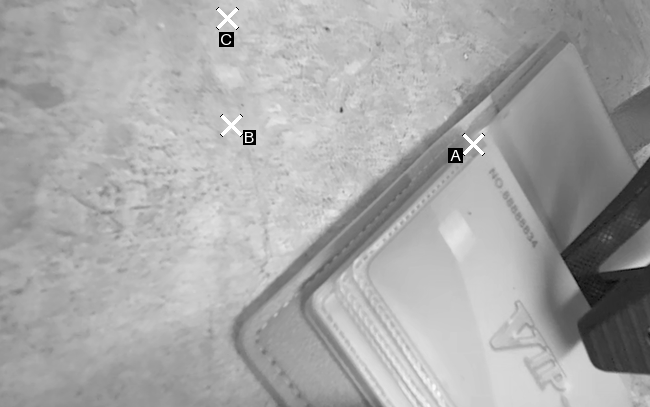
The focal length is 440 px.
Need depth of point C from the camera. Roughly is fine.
Approximately 0.11 meters.
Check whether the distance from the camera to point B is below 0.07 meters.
no
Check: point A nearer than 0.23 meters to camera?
yes
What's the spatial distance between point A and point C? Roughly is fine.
Just about 0.07 meters.
